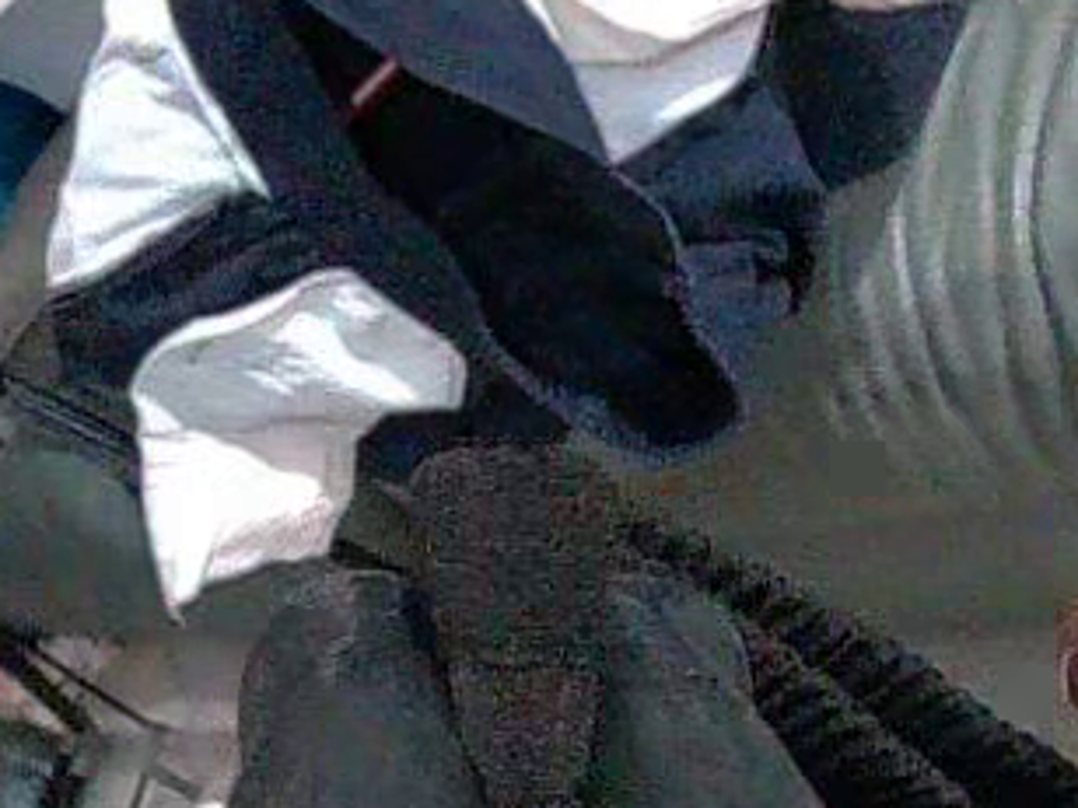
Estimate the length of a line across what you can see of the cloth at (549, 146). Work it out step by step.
Actual span ≈ 28.7 cm
Edge pixels: (78, 146), (901, 146)
Span in pixels = 901 − 78 = 823 px
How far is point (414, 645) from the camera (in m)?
0.077
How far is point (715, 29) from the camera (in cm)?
43.0
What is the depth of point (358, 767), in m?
0.065
